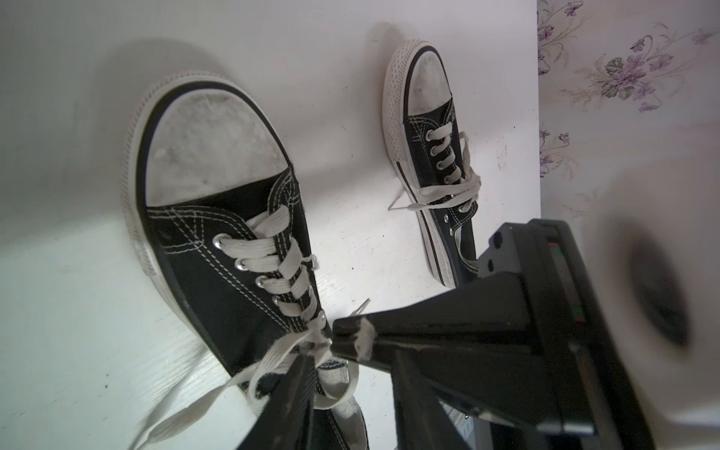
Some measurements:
What left/right and up/down correction puts the shoe located at column 428, row 156 dead ahead of the jaws? Right 6.9 cm, up 3.1 cm.
How far to go forward till I'm level with the shoe located at column 428, row 156? Roughly 17.7 cm.
